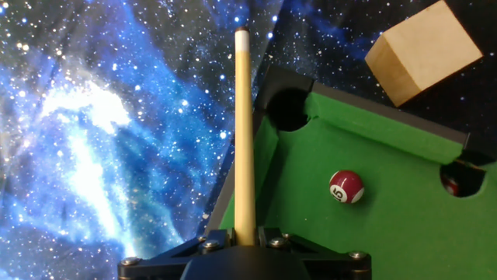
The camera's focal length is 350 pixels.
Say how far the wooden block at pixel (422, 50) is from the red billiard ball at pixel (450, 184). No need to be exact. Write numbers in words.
eleven centimetres
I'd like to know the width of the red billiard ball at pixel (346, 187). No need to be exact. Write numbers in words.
two centimetres
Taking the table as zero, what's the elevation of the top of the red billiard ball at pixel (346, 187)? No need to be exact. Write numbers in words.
seven centimetres
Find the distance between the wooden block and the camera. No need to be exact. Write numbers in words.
twenty-eight centimetres
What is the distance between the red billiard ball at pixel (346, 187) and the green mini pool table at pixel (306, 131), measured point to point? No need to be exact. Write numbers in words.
six centimetres
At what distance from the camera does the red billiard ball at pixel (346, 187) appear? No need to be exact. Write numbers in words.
twenty-six centimetres
